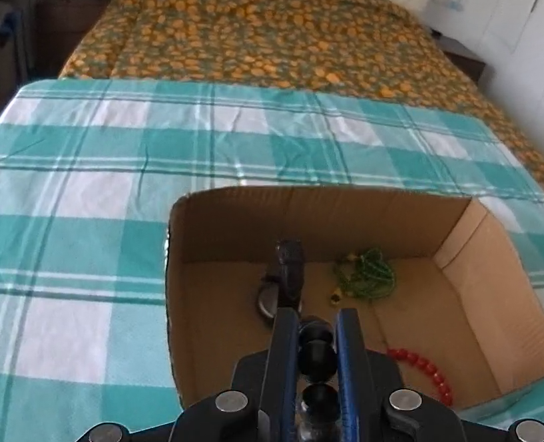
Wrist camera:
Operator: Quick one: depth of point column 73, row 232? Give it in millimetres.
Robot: about 377 mm
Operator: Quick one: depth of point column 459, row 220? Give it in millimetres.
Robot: about 399 mm
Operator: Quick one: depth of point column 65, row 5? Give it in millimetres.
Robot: about 1805 mm
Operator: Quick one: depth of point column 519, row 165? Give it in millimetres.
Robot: about 662 mm
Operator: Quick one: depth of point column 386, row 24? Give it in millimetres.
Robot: about 1972 mm
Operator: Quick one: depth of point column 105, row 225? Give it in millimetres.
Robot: about 391 mm
